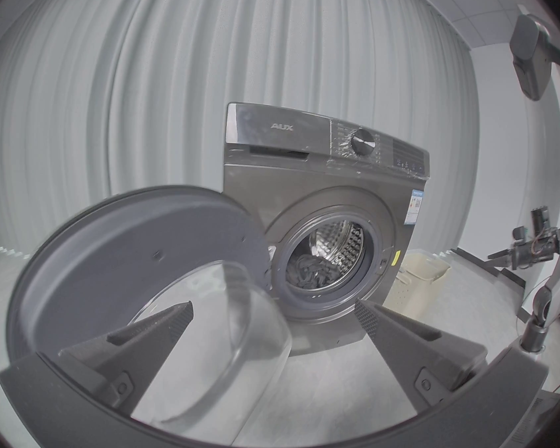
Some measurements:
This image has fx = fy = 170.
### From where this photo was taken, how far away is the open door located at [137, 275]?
roughly 10.2 centimetres

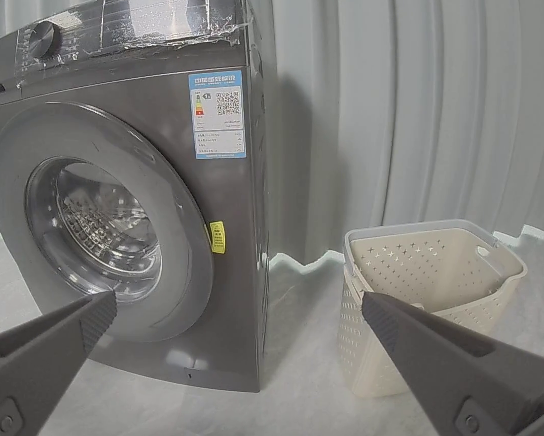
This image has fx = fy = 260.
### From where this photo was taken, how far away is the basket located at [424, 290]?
roughly 74.0 centimetres

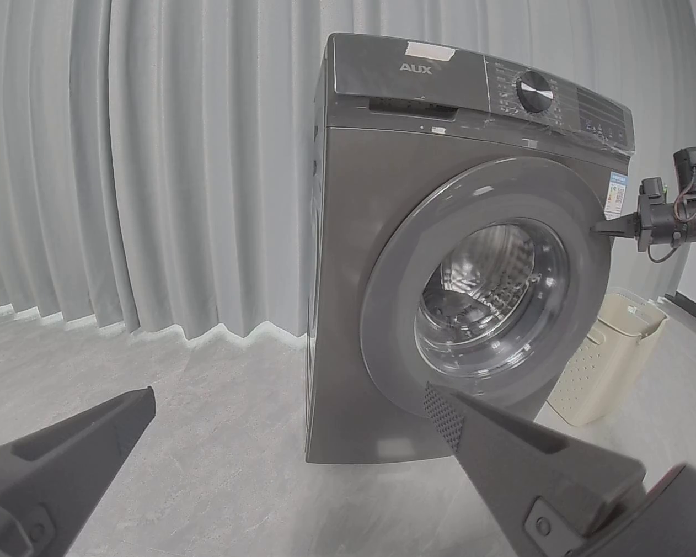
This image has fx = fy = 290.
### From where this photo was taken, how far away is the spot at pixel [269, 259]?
roughly 94.7 centimetres

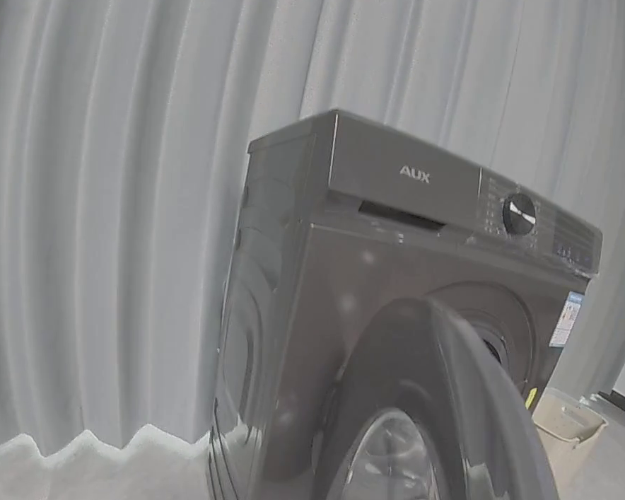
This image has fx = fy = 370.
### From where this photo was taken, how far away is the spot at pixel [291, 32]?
roughly 83.9 centimetres

